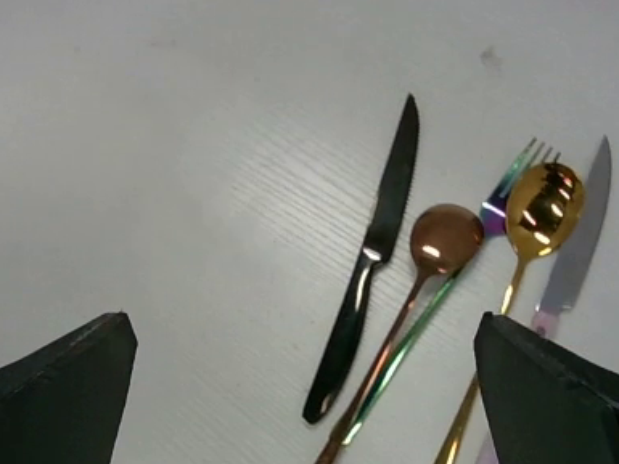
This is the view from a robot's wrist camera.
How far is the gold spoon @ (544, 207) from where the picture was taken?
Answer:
353 mm
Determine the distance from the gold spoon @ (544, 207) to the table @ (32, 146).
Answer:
337 mm
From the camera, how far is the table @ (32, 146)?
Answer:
438 mm
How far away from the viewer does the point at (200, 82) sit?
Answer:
441 mm
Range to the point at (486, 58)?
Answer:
419 mm
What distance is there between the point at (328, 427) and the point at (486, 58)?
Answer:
257 mm
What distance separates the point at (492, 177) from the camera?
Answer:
386 mm
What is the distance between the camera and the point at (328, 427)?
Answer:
341 mm
